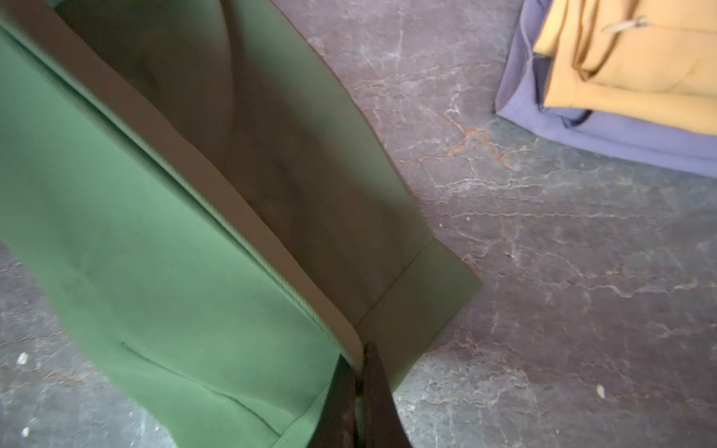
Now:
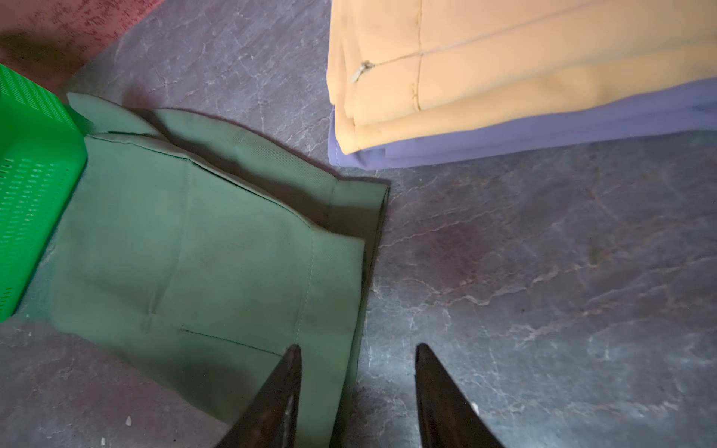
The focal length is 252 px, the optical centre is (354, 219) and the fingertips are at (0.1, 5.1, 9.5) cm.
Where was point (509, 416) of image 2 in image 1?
[633, 402]
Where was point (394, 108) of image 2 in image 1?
[653, 78]
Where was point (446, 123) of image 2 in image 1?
[676, 115]
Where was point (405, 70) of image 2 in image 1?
[695, 44]
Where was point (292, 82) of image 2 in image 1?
[449, 11]
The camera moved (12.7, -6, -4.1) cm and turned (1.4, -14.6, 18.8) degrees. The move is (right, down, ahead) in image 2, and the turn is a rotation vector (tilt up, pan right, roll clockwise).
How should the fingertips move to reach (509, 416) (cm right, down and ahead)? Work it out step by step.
In image 1: (633, 402)
Lens distortion: small
Corrected for the turn = (633, 402) rotated by (-1.4, 14.6, -18.8) degrees = (932, 340)
Disparity in x = 932 − 509 = 423 px
Pixels from centre = 932 − 354 = 578 px
Depth = (focal length × move right − pixels from centre × move ahead) ÷ disparity = (252 × 12.7 − 578 × (-4.1)) ÷ 423 = (3200.4 − (-2369.8)) ÷ 423 = 5570.2 ÷ 423 = 13.2 cm
Right of the camera ≈ 8.2 cm
Down from the camera ≈ 9.7 cm
Offset = (right, down, depth) − fingertips = (8.2, 9.7, 13.2) − (0.1, 5.1, 9.5) = (8.1, 4.6, 3.7) cm
If I closed now, would that point be between the fingertips? no
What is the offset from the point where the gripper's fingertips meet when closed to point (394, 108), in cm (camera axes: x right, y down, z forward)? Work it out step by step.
In image 1: (653, 78)
Lens distortion: small
Corrected for the turn = (653, 78) rotated by (-1.4, 14.6, -18.8) degrees = (763, -108)
Disparity in x = 763 − 394 = 369 px
Pixels from centre = 763 − 354 = 409 px
Depth = (focal length × move right − pixels from centre × move ahead) ÷ disparity = (252 × 12.7 − 409 × (-4.1)) ÷ 369 = (3200.4 − (-1676.9)) ÷ 369 = 4877.3 ÷ 369 = 13.2 cm
Right of the camera ≈ 2.1 cm
Down from the camera ≈ -5.4 cm
Offset = (right, down, depth) − fingertips = (2.1, -5.4, 13.2) − (0.1, 5.1, 9.5) = (2.0, -10.5, 3.7) cm
If I closed now, would that point be between the fingertips? no
